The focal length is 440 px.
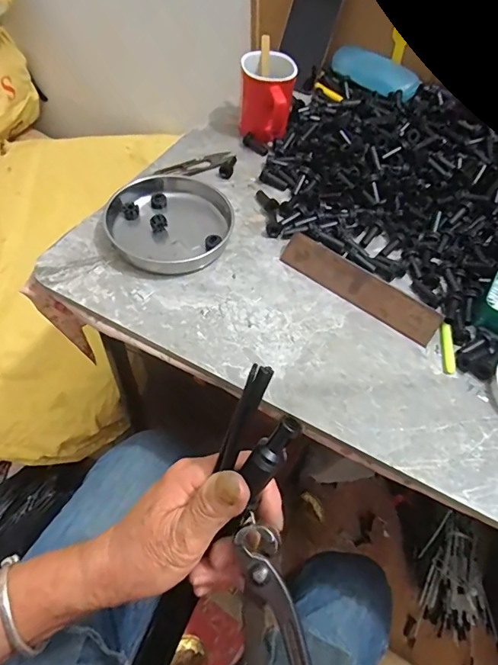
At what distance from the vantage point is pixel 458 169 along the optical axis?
1.918 ft

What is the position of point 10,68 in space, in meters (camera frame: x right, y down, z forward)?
(-0.594, -0.656, 1.087)

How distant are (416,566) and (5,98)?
1521 mm

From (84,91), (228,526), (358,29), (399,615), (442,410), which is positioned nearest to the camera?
(228,526)

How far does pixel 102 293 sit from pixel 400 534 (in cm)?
100.6

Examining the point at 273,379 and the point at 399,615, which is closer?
the point at 273,379

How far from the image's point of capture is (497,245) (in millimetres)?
522

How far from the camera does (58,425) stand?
34.23 inches

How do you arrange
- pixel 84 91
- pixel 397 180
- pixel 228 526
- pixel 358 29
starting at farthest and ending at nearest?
pixel 84 91
pixel 358 29
pixel 397 180
pixel 228 526

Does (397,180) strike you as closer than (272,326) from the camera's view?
No

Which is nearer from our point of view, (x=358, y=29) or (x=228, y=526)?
(x=228, y=526)

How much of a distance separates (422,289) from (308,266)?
0.435 feet

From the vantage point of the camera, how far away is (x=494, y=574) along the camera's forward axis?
1026 millimetres

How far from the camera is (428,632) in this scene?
0.995m

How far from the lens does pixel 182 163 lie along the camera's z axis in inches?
23.31

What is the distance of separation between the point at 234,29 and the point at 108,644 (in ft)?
4.845

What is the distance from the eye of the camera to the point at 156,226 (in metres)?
0.508

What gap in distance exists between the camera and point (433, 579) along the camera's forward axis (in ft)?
3.421

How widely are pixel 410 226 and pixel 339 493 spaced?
83.8 centimetres

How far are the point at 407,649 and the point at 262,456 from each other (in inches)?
41.20

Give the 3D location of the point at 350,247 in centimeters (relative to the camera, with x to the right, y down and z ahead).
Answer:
(11.7, -9.8, 50.3)

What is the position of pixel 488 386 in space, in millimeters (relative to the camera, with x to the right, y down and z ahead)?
(235, 53, 429)

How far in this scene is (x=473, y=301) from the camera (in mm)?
478
